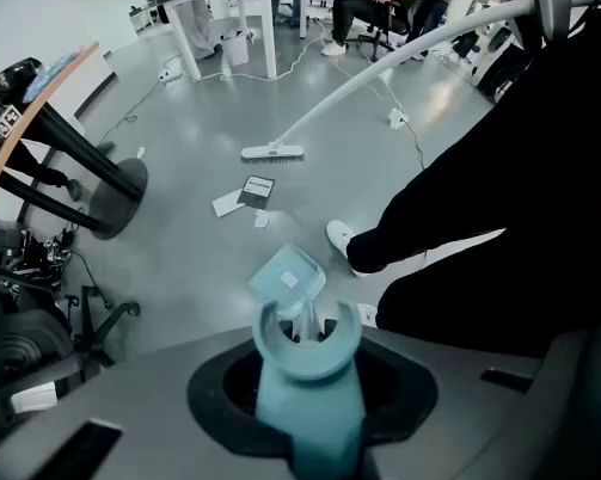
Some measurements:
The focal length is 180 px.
Tell me if pixel (x=429, y=147) is farther away than the dustpan at (x=286, y=280).

yep

How far away from the viewer does pixel (x=207, y=202) sit? Roughly is fine. Tell me briefly.

89 centimetres or so.

Ranking pixel (x=178, y=88) and pixel (x=181, y=231) by distance from the camera, which comes out farther? Answer in a sentence.

My answer is pixel (x=178, y=88).

Out of pixel (x=343, y=287) and pixel (x=376, y=165), which is closer in? Answer in a sentence.

Pixel (x=343, y=287) is closest.

distance camera pixel (x=237, y=247)
Roughly is fine. Tell me briefly.

About 84 centimetres.

